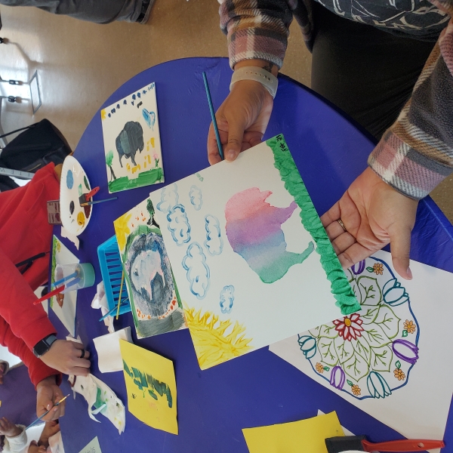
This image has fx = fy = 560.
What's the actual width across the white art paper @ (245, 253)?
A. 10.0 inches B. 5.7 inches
A. 10.0 inches
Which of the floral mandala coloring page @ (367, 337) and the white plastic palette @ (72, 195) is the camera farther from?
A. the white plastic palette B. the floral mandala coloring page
A. the white plastic palette
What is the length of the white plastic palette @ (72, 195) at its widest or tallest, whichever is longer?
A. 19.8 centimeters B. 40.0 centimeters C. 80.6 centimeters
A. 19.8 centimeters
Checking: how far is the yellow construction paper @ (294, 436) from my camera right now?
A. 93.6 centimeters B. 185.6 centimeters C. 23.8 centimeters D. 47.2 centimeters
A. 93.6 centimeters
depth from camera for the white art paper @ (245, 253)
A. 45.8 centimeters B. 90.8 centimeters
B. 90.8 centimeters
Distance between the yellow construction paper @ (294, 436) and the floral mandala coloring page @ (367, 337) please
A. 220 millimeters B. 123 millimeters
A. 220 millimeters
